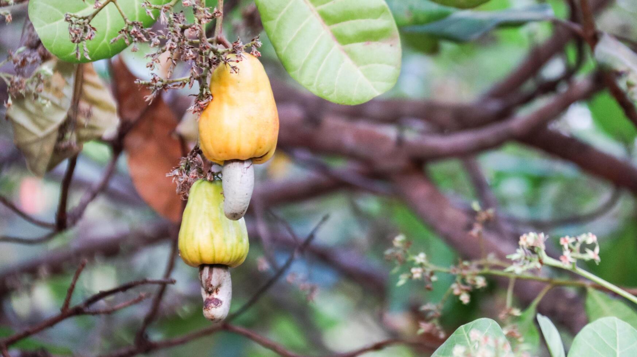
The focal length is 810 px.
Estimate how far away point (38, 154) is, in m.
0.486
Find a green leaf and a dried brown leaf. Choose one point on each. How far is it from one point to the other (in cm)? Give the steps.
Green leaf: pixel (481, 22), depth ≈ 57.8 cm
Dried brown leaf: pixel (149, 144), depth ≈ 55.1 cm
Gap in the image plane ≈ 24.6 cm
Depth gap = 57.8 − 55.1 = 2.7 cm
Straight-line distance = √(gap in the image plane² + depth gap²) = √(24.6² + 2.7²) = 24.7 cm
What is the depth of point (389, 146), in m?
0.774
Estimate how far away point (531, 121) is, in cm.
70.3
